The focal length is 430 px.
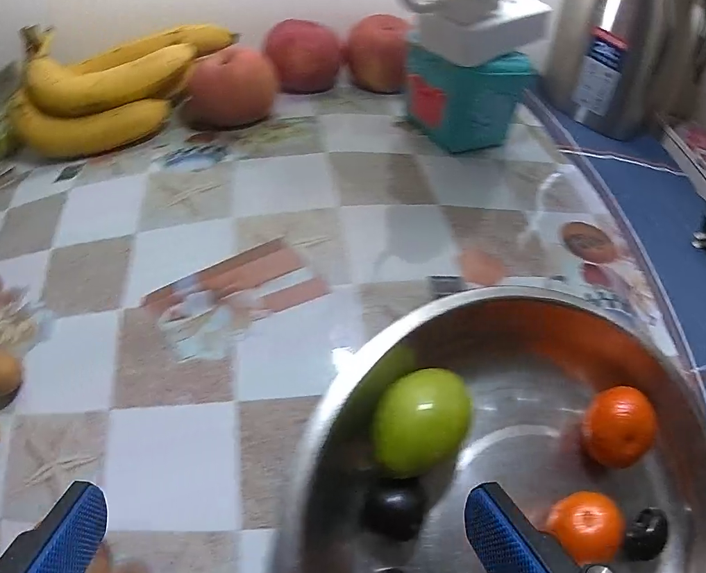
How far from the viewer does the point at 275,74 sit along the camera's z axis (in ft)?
1.039

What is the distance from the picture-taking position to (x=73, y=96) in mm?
276

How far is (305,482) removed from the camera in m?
0.142

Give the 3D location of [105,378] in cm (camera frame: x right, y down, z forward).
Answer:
(-12.9, 4.5, 19.2)

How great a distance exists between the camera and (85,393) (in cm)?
18.5

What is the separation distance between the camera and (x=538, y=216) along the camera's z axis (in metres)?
0.288

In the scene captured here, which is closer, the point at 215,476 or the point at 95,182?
the point at 215,476

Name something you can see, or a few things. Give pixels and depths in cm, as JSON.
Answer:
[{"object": "steel bowl", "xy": [527, 419], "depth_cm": 19.7}]

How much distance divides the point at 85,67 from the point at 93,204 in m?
0.156

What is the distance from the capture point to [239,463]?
17.4 cm

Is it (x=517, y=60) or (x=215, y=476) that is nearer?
(x=215, y=476)

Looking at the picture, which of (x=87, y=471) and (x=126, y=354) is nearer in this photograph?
(x=87, y=471)

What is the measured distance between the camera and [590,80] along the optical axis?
1.193 feet

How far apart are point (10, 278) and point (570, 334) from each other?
0.355 m

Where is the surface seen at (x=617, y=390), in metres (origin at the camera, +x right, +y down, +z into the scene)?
(0.133, 0.043, 0.178)

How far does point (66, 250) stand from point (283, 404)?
0.189 metres

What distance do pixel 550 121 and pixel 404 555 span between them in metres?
0.411

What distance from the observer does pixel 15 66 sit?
0.330m
